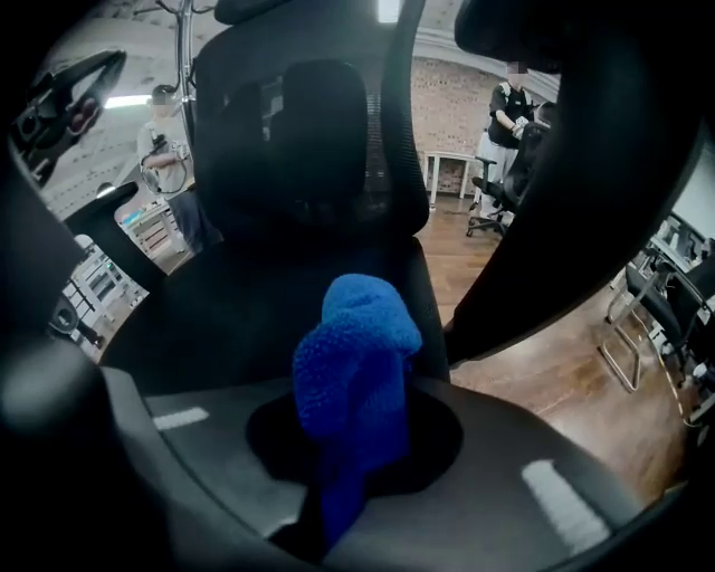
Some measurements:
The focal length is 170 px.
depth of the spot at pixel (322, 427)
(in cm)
approx. 5.6 cm
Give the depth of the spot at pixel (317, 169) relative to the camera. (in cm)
approx. 22.8 cm
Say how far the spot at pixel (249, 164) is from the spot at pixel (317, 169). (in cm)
approx. 12.6 cm
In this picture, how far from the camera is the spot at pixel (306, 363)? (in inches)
approx. 2.4 in
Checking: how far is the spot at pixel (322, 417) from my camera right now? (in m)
approx. 0.057 m
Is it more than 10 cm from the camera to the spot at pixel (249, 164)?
yes
